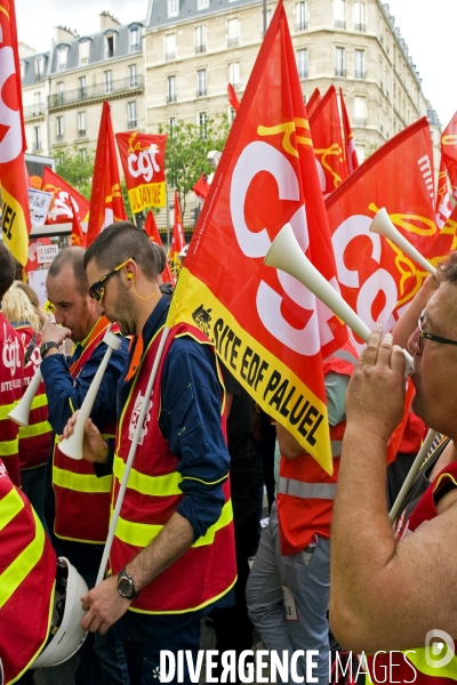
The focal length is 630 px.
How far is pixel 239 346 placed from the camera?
6.95 feet

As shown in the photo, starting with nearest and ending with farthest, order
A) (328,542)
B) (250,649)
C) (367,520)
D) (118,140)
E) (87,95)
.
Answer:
(367,520) → (328,542) → (250,649) → (118,140) → (87,95)

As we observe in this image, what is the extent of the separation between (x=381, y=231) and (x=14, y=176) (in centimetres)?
187

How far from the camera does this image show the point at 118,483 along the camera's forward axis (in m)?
2.30

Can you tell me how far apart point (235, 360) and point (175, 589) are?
2.65 ft

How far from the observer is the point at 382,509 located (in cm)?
128

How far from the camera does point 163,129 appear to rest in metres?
44.6

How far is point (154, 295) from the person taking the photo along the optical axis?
2416 mm

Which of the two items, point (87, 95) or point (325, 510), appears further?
point (87, 95)

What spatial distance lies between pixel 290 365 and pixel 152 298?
24.2 inches

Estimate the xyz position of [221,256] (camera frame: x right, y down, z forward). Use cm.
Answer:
(-2, -29, 210)

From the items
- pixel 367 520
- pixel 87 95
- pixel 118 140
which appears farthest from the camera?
pixel 87 95

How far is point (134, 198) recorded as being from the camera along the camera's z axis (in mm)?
8695

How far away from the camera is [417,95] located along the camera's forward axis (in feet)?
228

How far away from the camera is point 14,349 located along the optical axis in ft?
11.2

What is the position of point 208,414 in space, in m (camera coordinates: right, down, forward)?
(-0.07, 0.24, 2.09)

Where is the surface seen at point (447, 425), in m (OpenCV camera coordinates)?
(0.48, 0.18, 1.39)

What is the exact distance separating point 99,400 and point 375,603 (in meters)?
1.71

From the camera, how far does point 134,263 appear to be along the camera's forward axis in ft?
7.72

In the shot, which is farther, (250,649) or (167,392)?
(250,649)

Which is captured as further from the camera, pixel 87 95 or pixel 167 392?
pixel 87 95

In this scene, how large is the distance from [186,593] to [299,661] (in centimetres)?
92

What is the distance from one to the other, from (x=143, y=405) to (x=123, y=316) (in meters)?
0.46
